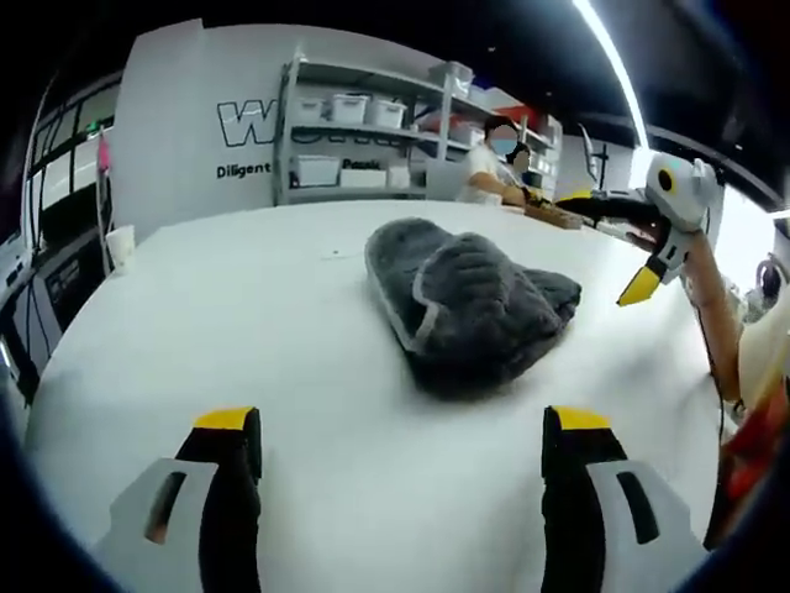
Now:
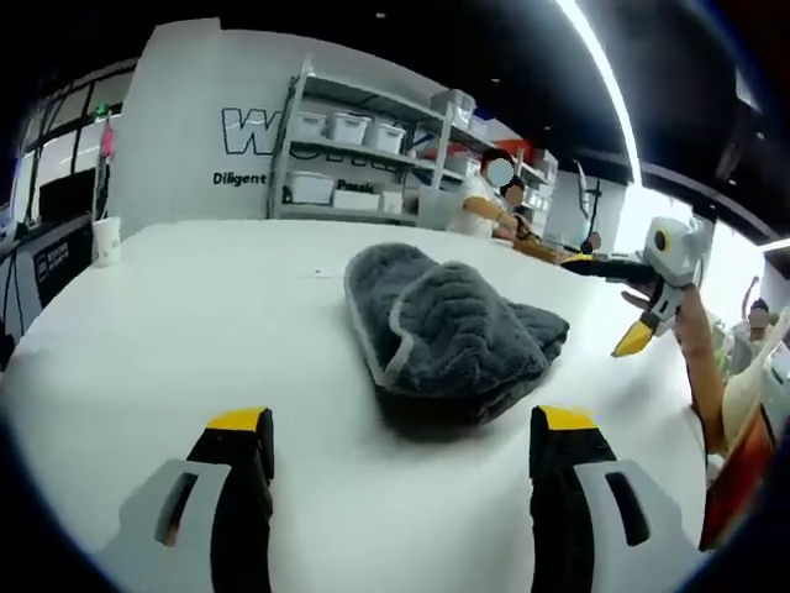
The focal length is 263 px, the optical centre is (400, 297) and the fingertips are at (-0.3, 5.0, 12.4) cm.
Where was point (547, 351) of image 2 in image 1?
[561, 312]
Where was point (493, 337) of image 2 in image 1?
[509, 301]
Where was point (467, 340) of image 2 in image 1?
[486, 304]
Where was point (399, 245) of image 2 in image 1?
[414, 220]
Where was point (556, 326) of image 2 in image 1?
[569, 289]
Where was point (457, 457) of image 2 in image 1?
[480, 415]
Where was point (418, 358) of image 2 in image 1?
[443, 324]
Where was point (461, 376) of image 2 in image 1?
[482, 338]
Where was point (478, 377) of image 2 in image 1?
[498, 338]
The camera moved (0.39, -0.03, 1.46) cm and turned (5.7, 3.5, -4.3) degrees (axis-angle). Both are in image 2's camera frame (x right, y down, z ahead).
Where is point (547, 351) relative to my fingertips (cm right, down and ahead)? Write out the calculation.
In image 1: (561, 312)
Lens distortion: too large to triangulate
Depth by eye ~ 22.1 cm
Right of the camera ~ 14.2 cm
Down from the camera ~ 5.2 cm
Offset = (right, down, depth) - fingertips = (14.2, 5.2, 22.1) - (-0.3, 5.0, 12.4) = (14.5, 0.2, 9.7) cm
If I closed now, would that point be between the fingertips? no
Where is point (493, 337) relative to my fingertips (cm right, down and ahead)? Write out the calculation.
In image 1: (509, 301)
Lens distortion: small
Without the rotation = (509, 301) rotated by (-5.7, -3.5, 4.3) degrees = (490, 334)
Disparity in x = 490 - 493 = -3 px, too small to triangulate
Depth by eye ~ 15.7 cm
Right of the camera ~ 5.9 cm
Down from the camera ~ 2.6 cm
Offset = (right, down, depth) - fingertips = (5.9, 2.6, 15.7) - (-0.3, 5.0, 12.4) = (6.2, -2.4, 3.3) cm
If I closed now, would that point be between the fingertips? no
